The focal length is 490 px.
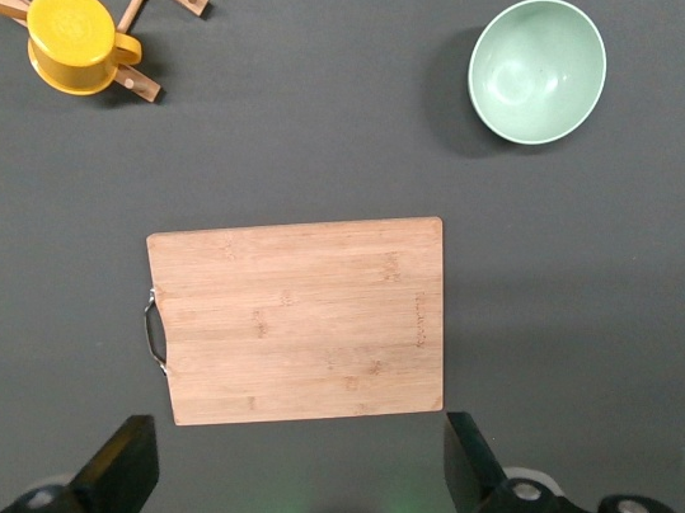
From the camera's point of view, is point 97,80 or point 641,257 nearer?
point 97,80

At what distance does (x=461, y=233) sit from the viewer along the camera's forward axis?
1.866 feet

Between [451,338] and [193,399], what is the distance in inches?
12.66

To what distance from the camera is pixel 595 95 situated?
48.9 cm

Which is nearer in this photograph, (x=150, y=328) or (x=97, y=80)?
(x=97, y=80)

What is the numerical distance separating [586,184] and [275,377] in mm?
425

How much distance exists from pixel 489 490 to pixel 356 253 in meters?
0.446

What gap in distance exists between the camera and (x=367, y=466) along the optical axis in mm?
632

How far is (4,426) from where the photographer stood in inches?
23.70

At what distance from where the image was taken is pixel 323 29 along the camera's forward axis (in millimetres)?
515

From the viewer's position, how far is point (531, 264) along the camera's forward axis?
0.580 metres

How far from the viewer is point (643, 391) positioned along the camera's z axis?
62.2cm

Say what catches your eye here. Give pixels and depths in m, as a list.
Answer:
- board (298, 318): 0.572 m

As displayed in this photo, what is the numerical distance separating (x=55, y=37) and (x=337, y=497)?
0.599 m

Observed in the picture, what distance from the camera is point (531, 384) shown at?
0.614m

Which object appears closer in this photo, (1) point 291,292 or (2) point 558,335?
(1) point 291,292

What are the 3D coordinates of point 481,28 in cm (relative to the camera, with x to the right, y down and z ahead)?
(14.6, -24.1, 52.1)

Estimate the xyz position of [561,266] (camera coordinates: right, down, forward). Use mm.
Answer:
(257, 11, 582)
